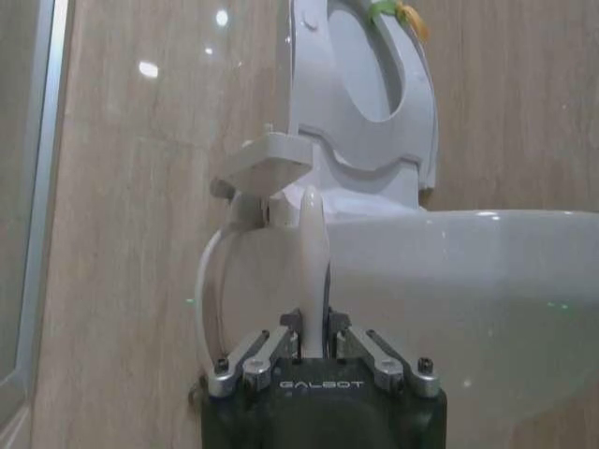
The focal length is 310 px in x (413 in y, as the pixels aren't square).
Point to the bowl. (487,281)
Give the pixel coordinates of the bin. Not in this picture.
